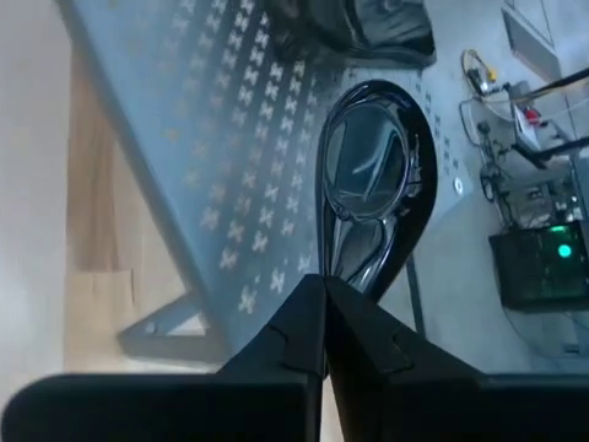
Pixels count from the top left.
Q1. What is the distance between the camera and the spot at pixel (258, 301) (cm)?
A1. Roughly 14.3 centimetres.

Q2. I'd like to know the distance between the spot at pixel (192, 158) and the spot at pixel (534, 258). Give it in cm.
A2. Roughly 256.4 centimetres.

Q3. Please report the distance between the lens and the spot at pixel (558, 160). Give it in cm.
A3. Roughly 273.9 centimetres.

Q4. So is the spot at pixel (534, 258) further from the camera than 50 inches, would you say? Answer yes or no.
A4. Yes.

